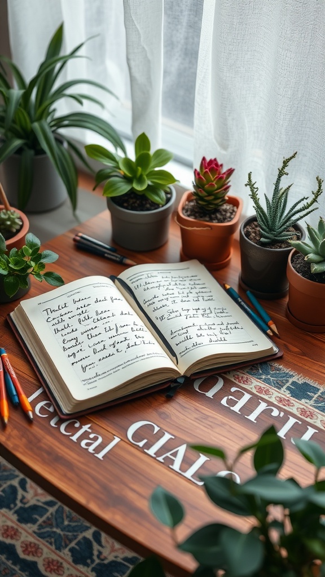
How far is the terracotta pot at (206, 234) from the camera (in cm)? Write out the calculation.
Edges: (189, 190), (189, 259)
Real span parallel to the image plane: about 14.7 cm
Span in the image = 259 - 190 = 69 px
Focal length: about 560 px
Depth = focal length * real span / span in the image = 560 * 14.7 / 69 = 119.3 cm
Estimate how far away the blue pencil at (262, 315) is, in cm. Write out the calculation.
Edges: (246, 291), (279, 336)
Real span parallel to the image plane: about 11.0 cm
Span in the image = sqrt((279 - 246)^2 + (336 - 291)^2) = 56 px
Depth = focal length * real span / span in the image = 560 * 11.0 / 56 = 110.0 cm
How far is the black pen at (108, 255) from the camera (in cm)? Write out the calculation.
Edges: (74, 241), (134, 265)
Real span parallel to the image plane: about 14.3 cm
Span in the image = sqrt((134 - 74)^2 + (265 - 241)^2) = 65 px
Depth = focal length * real span / span in the image = 560 * 14.3 / 65 = 123.2 cm
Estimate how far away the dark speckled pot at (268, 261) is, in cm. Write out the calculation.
Edges: (255, 215), (251, 292)
Real span parallel to the image plane: about 15.4 cm
Span in the image = sqrt((255 - 251)^2 + (292 - 215)^2) = 77 px
Depth = focal length * real span / span in the image = 560 * 15.4 / 77 = 112.0 cm
